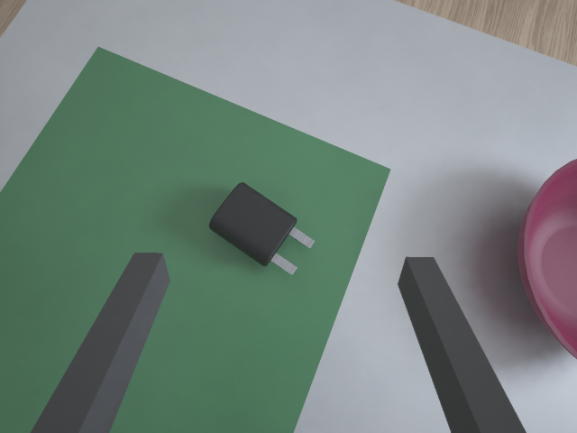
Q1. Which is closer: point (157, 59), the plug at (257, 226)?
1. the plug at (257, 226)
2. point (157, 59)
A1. 1.

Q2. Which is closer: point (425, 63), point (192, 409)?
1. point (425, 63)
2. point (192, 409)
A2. 2.

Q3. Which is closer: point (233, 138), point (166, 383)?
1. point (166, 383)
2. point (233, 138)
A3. 1.

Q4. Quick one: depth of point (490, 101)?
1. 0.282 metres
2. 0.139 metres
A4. 1.

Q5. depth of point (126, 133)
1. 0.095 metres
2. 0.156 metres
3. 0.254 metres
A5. 3.

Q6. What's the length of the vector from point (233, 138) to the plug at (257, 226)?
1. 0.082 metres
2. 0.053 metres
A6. 1.

